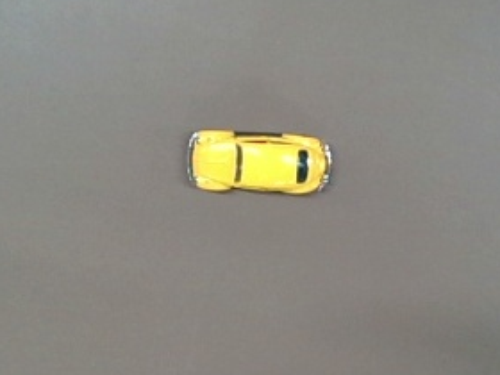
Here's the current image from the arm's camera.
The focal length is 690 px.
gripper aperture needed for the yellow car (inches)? roughly 1.7 inches
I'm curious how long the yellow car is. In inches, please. Probably 4.4 inches.
